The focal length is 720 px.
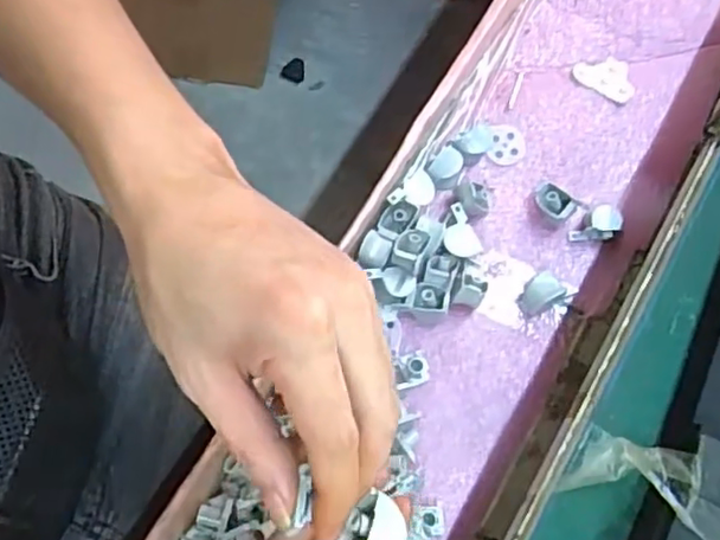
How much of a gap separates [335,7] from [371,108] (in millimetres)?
195

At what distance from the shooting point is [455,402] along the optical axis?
1.479 ft

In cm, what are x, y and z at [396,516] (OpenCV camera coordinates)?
(1.5, 10.0, 29.0)

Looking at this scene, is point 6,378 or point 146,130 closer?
point 146,130

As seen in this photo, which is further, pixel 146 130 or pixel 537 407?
pixel 537 407

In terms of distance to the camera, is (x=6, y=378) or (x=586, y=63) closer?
(x=6, y=378)

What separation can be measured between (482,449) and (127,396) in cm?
23.2

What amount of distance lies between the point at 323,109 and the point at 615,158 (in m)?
0.772

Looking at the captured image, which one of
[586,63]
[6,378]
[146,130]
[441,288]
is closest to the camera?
[146,130]

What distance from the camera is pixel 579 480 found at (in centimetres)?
34.1

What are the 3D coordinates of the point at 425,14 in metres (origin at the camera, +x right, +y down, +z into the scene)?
(0.117, -0.454, 1.277)

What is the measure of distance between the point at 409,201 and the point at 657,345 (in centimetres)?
17.3

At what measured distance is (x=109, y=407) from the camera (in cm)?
46.9

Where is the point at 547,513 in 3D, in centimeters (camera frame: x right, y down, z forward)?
(8.9, 11.6, 34.1)

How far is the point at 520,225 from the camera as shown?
1.596 feet

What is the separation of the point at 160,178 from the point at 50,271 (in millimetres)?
210

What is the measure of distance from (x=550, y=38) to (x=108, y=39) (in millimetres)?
339

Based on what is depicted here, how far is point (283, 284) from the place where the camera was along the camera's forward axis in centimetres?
24.7

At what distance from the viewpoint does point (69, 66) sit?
298 millimetres

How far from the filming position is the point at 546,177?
497 mm

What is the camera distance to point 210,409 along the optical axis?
0.273m

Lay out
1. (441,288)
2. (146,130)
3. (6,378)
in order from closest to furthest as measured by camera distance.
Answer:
(146,130)
(6,378)
(441,288)

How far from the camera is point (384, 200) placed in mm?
453
